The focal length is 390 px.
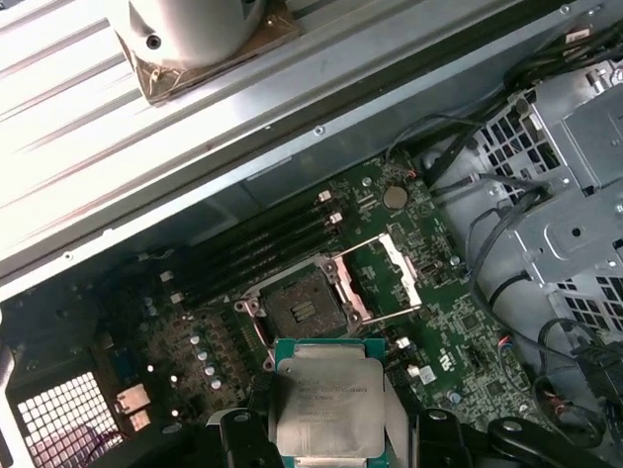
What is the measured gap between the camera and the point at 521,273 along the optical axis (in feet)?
1.126

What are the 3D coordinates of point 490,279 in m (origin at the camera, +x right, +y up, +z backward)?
(0.158, -0.040, -0.345)

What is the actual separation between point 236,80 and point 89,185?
6.73 inches

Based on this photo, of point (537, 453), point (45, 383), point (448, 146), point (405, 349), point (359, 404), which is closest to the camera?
point (537, 453)

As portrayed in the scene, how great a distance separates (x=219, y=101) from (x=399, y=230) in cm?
20.6

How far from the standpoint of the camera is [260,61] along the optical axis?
37.3 cm

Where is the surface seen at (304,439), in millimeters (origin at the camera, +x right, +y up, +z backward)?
(-3, -81, -152)

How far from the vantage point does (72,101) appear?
376 mm

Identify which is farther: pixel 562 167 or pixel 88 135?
pixel 88 135

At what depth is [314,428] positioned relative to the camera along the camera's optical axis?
15.3 cm

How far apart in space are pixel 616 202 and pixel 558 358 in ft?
0.468

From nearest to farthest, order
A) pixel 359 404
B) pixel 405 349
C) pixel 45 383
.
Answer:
pixel 359 404 → pixel 45 383 → pixel 405 349

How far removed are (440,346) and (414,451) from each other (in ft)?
0.811

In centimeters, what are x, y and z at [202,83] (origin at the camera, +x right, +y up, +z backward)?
(-10.4, 14.3, -37.2)

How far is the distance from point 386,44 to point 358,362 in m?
0.317

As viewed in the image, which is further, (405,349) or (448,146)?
(448,146)

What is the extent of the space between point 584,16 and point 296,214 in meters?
0.232

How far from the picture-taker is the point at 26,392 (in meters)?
0.230

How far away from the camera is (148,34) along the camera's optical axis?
0.337 m

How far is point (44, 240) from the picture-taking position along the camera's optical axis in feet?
0.622

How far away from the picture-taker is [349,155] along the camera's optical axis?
30.7 centimetres

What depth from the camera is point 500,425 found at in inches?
4.19

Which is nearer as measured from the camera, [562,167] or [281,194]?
[562,167]
